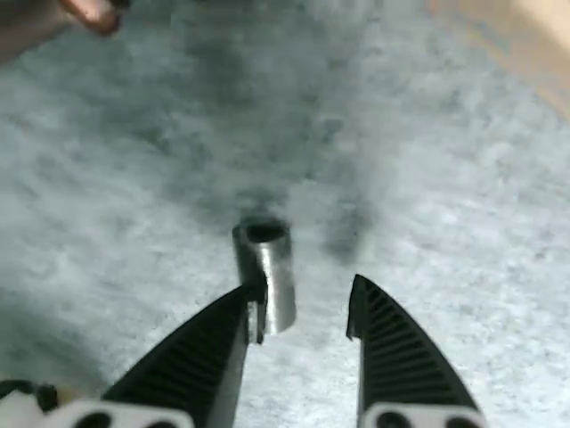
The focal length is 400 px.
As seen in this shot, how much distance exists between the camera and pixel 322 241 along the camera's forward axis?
127mm

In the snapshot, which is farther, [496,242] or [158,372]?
[496,242]

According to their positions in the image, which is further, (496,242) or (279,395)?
(279,395)

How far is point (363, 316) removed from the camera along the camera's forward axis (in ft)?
0.35

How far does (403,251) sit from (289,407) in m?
0.08

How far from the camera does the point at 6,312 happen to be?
0.496 feet

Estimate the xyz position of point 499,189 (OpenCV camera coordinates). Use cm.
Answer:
(5.8, -0.7, 11.5)

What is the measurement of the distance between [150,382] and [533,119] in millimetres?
112

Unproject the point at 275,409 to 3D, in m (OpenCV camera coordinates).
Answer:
(-0.008, 0.079, 0.163)

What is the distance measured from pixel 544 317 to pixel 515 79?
80 millimetres

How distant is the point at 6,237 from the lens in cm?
13.6

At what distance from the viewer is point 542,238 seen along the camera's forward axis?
121 mm

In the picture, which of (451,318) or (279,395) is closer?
(451,318)

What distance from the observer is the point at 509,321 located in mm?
135

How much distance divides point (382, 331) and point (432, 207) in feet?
0.13

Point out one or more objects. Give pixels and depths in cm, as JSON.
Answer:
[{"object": "short silver metal sleeve", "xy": [265, 268], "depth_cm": 11.9}, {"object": "grey felt worktop", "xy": [463, 224], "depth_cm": 12.0}]

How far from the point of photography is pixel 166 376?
0.08 metres

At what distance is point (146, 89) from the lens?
0.11 meters
